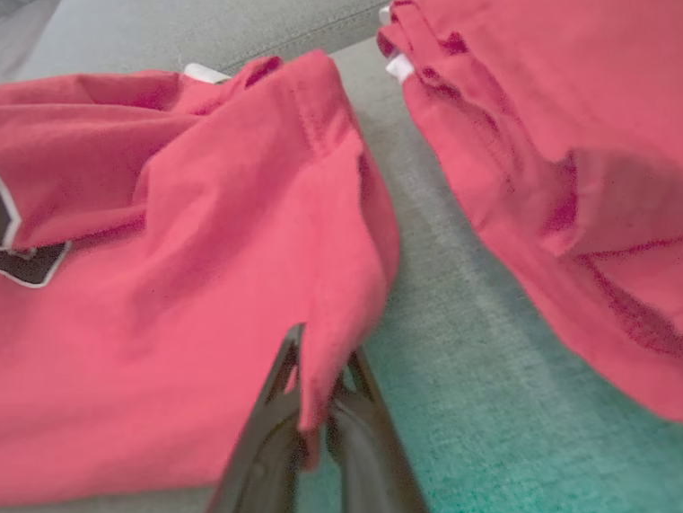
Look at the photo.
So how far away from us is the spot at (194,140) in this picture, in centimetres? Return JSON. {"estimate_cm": 15.9}
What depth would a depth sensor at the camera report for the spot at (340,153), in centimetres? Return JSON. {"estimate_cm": 14.7}
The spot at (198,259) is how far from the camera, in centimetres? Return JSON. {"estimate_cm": 13.8}
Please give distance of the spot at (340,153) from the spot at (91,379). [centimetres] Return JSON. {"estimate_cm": 10.2}
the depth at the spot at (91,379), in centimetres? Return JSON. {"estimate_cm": 11.9}
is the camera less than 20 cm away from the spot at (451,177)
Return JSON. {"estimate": true}
